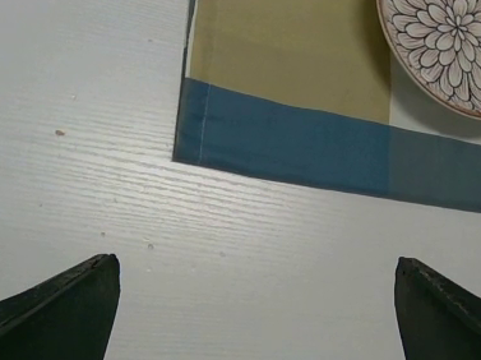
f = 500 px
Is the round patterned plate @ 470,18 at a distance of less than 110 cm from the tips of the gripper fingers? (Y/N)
Y

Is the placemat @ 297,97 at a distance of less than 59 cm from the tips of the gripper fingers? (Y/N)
Y

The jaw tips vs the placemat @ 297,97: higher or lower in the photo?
lower

